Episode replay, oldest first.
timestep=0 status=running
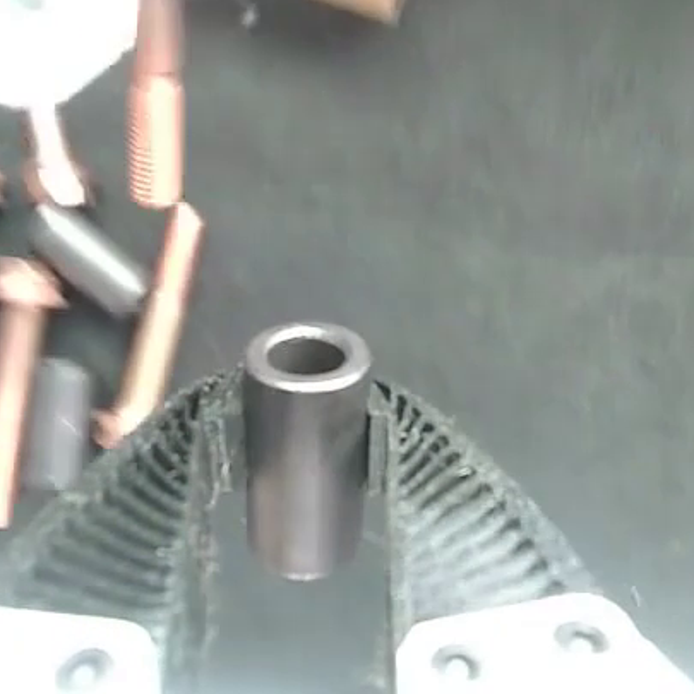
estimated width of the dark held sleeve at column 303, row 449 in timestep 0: 0.019 metres
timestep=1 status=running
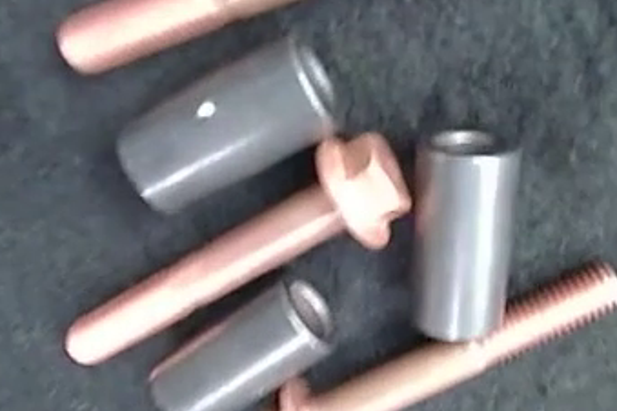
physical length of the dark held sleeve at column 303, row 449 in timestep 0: 0.042 metres
